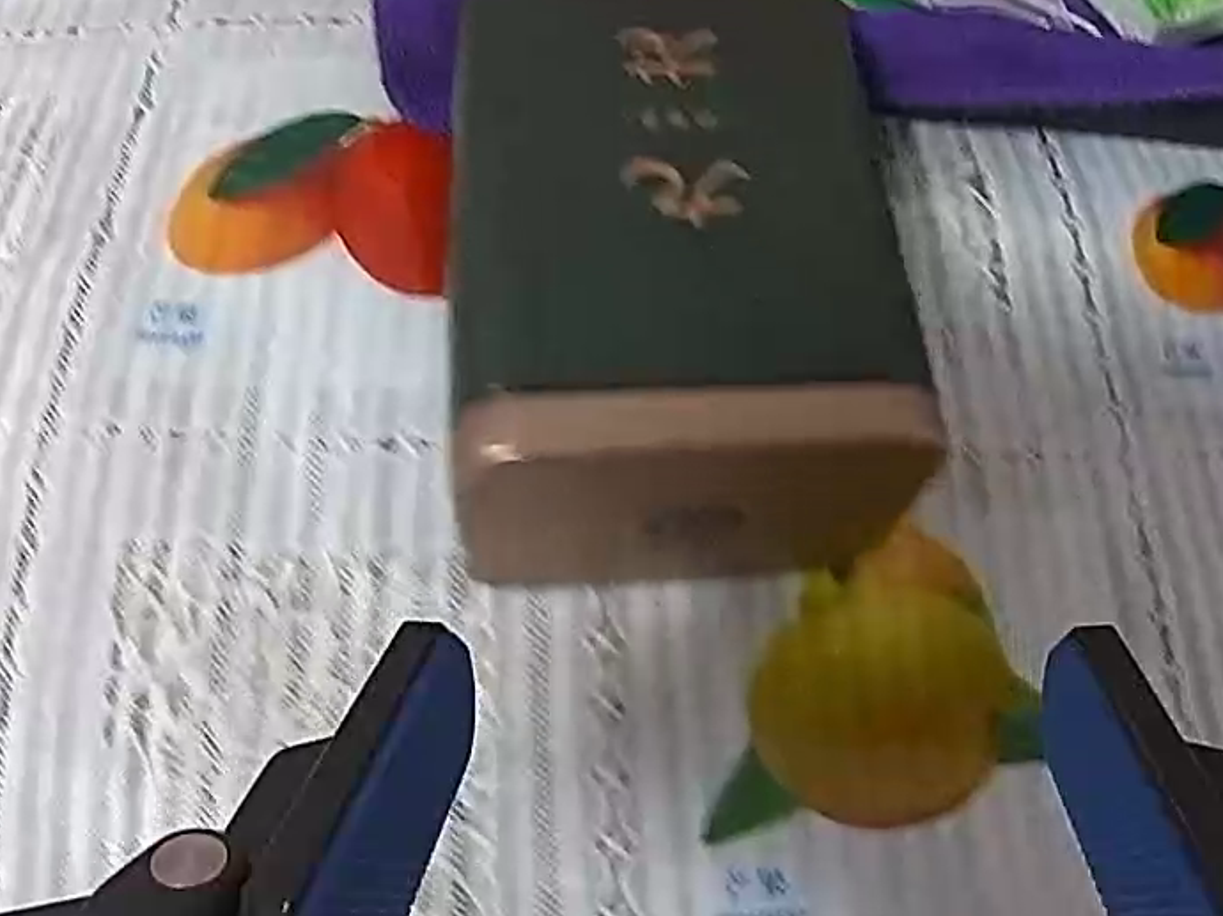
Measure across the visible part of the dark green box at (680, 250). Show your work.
True size ~ 7.6 cm
Endpoints: (447, 257), (899, 244)
Size in pixels = sqrt((899 - 447)**2 + (257 - 244)**2) = 452 px
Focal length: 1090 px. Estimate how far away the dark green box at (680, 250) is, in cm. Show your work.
Distance from the camera = focal length * true size / size in pixels = 1090 * 7.6 / 452 = 18.3 cm
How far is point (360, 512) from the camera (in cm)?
20.7
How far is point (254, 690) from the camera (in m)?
0.184
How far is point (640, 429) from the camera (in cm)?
16.1
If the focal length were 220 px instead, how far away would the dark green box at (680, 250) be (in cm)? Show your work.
Distance from the camera = focal length * true size / size in pixels = 220 * 7.6 / 452 = 3.7 cm
